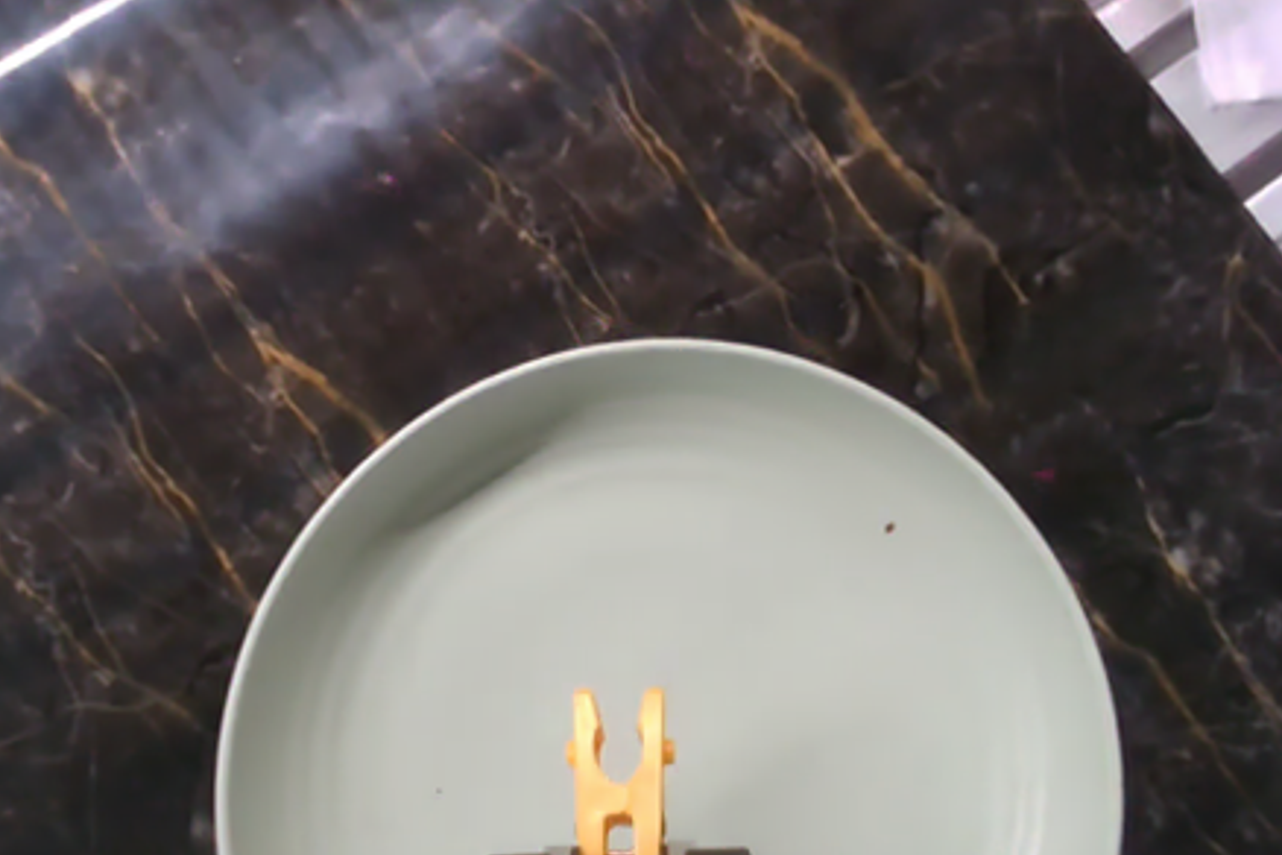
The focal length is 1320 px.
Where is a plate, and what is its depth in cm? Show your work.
Location: (668, 516)
Opposite edges: (242, 657), (1091, 637)
Size in pixels = √((1091 − 242)² + (657 − 637)²) = 849 px
Real size ≈ 18.7 cm
Depth = focal length × real size ÷ size in pixels = 1320 × 18.7 ÷ 849 = 29.1 cm
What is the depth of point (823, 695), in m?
0.318
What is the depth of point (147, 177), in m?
0.326
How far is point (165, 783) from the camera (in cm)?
31.2
